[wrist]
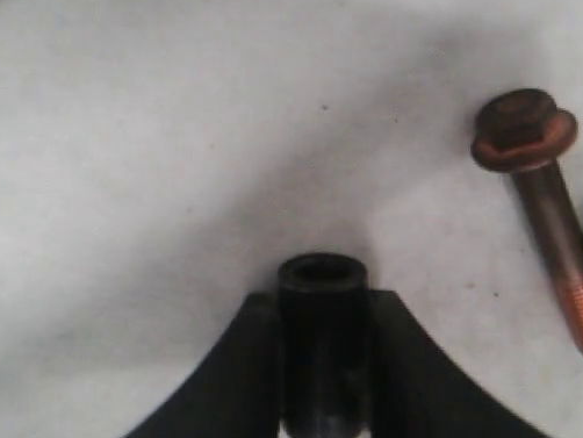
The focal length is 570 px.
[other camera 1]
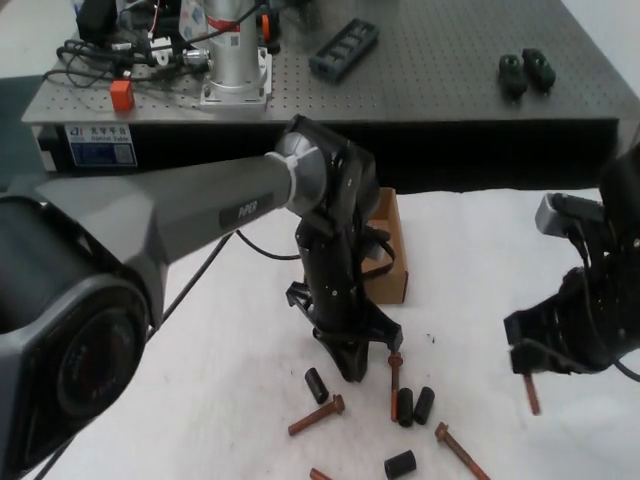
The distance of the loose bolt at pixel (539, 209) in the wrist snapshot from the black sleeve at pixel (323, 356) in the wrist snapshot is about 6 centimeters.
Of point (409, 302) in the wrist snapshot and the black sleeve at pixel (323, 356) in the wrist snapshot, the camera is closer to the black sleeve at pixel (323, 356) in the wrist snapshot.
